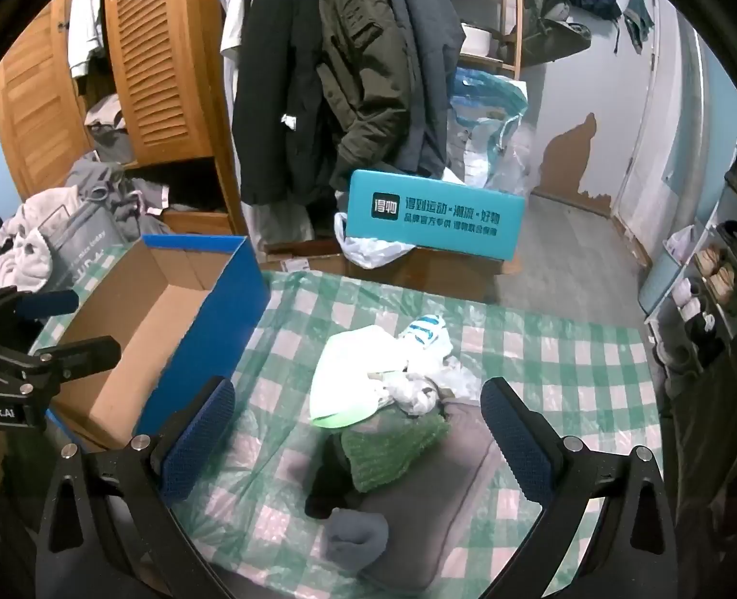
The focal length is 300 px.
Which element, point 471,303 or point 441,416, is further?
point 471,303

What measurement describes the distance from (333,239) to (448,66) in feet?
1.879

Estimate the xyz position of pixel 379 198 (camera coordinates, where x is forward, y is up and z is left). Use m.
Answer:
(0.537, 0.190, -0.022)

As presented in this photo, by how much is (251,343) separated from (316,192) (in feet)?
1.325

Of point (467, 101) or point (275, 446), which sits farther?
point (467, 101)

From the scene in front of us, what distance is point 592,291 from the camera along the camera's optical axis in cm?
93.4

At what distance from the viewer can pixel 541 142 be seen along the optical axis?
1.206 meters

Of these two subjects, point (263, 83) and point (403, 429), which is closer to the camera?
point (403, 429)

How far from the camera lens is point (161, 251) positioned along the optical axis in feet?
1.240

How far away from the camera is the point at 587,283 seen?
0.962 metres

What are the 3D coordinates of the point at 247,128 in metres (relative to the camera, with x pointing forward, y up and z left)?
(0.532, 0.374, 0.263)

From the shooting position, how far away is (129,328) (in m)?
0.357

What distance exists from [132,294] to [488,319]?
535mm

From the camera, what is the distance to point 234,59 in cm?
47.1

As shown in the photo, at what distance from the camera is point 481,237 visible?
1.776 feet

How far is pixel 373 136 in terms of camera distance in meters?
0.478

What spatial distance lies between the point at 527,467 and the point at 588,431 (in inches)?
13.37

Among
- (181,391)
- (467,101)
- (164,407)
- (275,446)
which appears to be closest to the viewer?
(164,407)

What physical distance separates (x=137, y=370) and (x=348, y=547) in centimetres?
36.8

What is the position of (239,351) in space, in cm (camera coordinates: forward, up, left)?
(34.1, -6.5, 16.0)

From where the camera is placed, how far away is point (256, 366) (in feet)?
1.078

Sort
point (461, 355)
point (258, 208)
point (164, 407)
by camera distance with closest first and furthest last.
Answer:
1. point (164, 407)
2. point (461, 355)
3. point (258, 208)

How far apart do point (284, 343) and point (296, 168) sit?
423 mm
